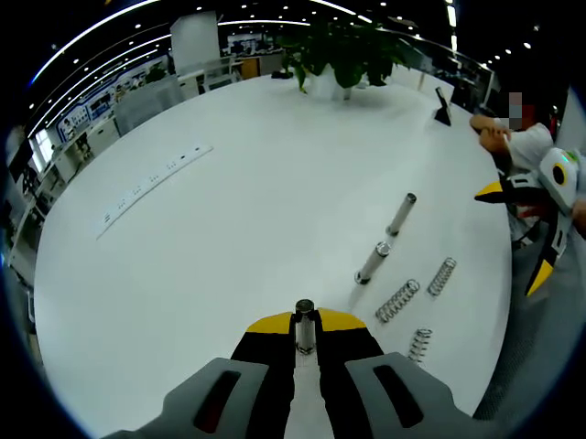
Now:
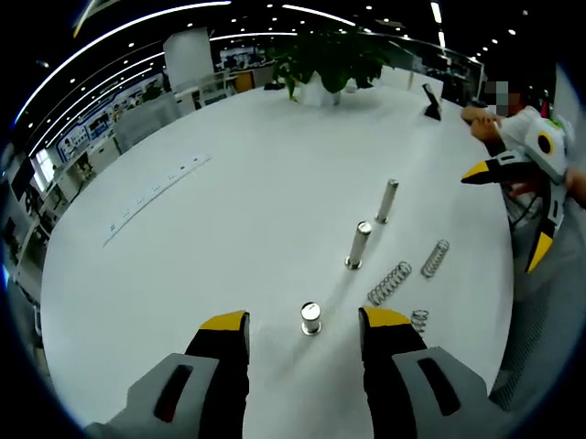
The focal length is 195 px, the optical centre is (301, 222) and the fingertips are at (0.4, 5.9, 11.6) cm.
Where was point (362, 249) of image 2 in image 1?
[375, 267]
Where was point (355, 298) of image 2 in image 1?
[363, 314]
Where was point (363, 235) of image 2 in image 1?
[381, 256]
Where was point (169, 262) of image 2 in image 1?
[168, 260]
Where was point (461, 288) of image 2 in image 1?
[463, 308]
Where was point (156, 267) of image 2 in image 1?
[154, 264]
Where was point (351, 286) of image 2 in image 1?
[359, 302]
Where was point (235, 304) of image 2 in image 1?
[242, 308]
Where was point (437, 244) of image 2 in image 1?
[444, 262]
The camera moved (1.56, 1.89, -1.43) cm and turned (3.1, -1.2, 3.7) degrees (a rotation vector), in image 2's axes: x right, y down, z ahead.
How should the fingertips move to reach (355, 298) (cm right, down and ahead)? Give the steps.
Same point in image 1: (363, 314)
Lens distortion: too large to triangulate
Estimated depth ≈ 16.7 cm
Right of the camera ≈ 5.1 cm
Down from the camera ≈ 7.1 cm
From the fingertips = (right, down, depth) - fingertips = (5.1, 7.1, 16.7) - (0.4, 5.9, 11.6) = (4.7, 1.2, 5.1) cm
Would the fingertips close on that exact spot? no
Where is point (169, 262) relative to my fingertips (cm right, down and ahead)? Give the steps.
Same point in image 1: (168, 260)
Lens distortion: too large to triangulate
Estimated depth ≈ 19.9 cm
Right of the camera ≈ -16.3 cm
Down from the camera ≈ 5.0 cm
From the fingertips = (right, down, depth) - fingertips = (-16.3, 5.0, 19.9) - (0.4, 5.9, 11.6) = (-16.7, -0.9, 8.3) cm
Would the fingertips close on that exact spot? no
